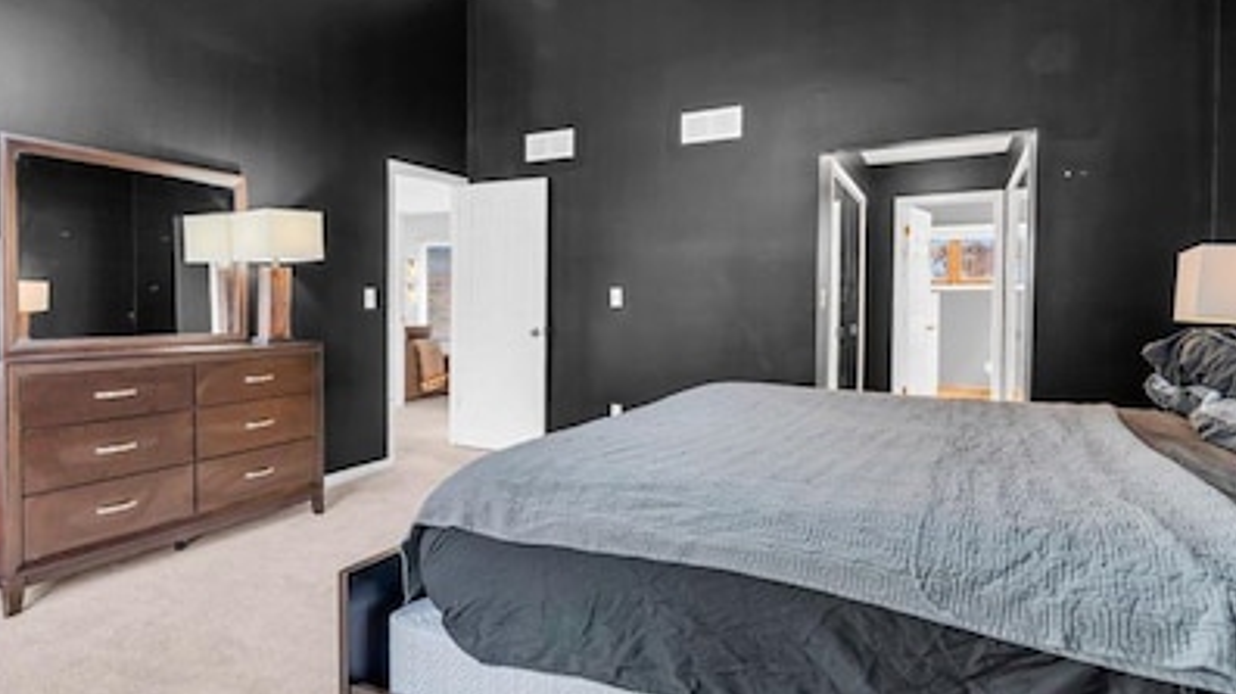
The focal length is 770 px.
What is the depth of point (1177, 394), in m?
2.47
